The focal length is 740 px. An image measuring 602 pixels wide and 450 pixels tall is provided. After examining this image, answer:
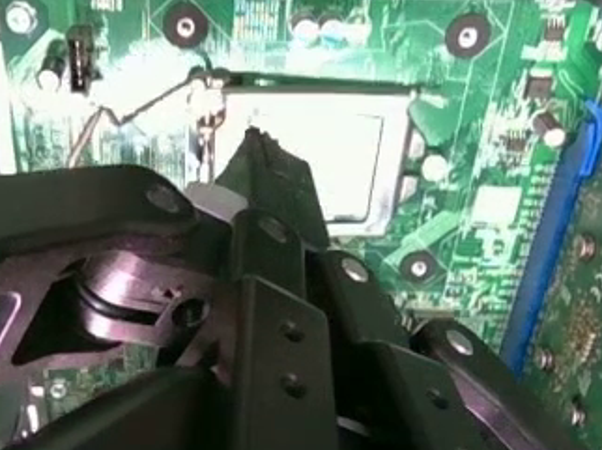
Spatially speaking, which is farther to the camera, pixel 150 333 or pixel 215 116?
pixel 215 116

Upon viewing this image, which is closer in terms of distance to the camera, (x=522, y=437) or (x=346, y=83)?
(x=522, y=437)

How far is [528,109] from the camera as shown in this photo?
0.22 meters

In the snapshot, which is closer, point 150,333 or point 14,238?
point 14,238

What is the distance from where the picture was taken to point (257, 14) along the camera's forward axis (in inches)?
7.69

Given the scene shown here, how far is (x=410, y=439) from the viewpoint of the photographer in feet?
0.29

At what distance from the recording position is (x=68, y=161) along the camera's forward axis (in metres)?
0.21

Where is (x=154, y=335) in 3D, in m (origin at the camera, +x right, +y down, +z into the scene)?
(-0.023, 0.017, 0.115)

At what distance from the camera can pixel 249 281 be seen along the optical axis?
10.2cm

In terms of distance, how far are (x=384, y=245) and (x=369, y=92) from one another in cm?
5.4

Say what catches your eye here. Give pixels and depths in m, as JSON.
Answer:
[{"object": "socket", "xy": [356, 152], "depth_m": 0.213}]

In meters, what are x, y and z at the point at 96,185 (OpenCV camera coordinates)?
(-0.030, -0.006, 0.107)

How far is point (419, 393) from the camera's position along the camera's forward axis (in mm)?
98

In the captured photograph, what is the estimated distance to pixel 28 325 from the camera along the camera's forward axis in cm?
10.5

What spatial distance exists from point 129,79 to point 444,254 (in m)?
0.11

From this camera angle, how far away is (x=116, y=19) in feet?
0.63

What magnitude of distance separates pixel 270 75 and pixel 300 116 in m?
0.01

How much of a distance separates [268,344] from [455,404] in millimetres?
28
